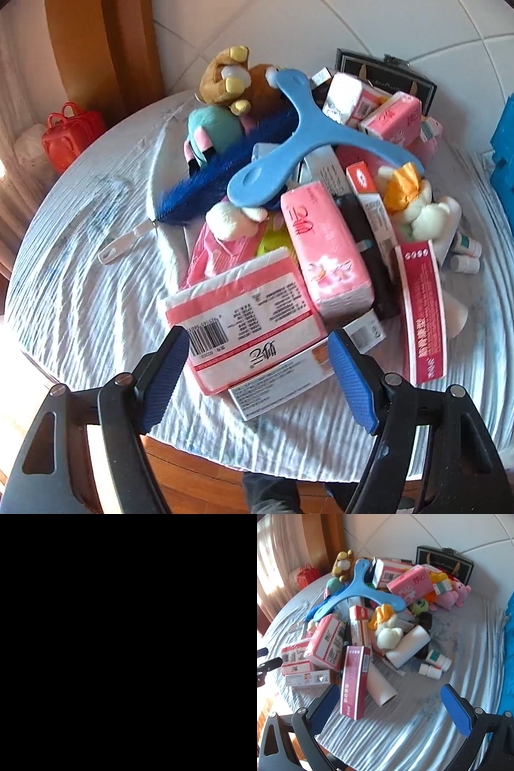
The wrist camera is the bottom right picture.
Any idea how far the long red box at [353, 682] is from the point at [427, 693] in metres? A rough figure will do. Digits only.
0.16

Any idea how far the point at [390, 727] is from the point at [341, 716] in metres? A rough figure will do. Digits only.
0.11

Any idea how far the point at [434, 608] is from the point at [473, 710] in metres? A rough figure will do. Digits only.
0.37

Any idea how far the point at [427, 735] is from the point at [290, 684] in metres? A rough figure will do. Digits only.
0.34

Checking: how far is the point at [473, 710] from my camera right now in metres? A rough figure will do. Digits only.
0.06

